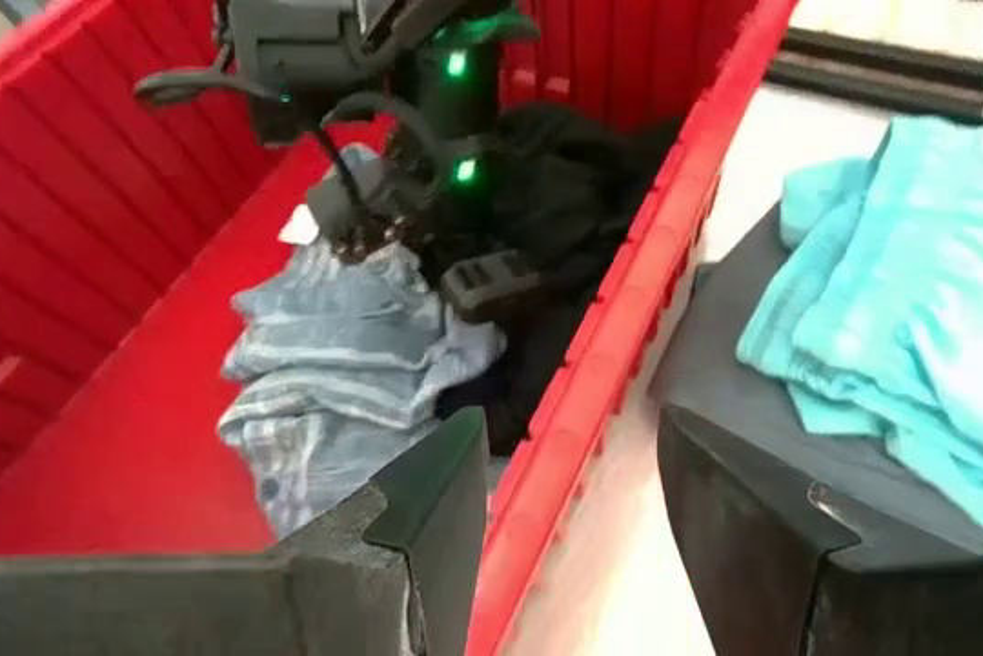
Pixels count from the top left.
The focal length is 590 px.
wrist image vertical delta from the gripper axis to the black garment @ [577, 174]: 2.3 cm up
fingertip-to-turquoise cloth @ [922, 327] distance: 29.5 cm
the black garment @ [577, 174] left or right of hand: Right
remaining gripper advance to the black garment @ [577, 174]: 29.3 cm
